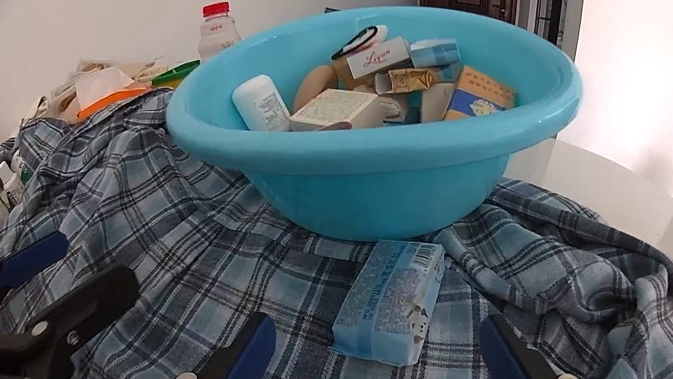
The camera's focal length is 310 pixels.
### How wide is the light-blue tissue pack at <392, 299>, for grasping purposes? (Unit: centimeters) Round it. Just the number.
5

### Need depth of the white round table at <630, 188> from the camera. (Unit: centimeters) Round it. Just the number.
31

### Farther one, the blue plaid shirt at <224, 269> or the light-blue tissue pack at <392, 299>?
blue plaid shirt

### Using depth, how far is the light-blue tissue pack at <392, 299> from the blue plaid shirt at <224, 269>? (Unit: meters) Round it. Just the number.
0.13

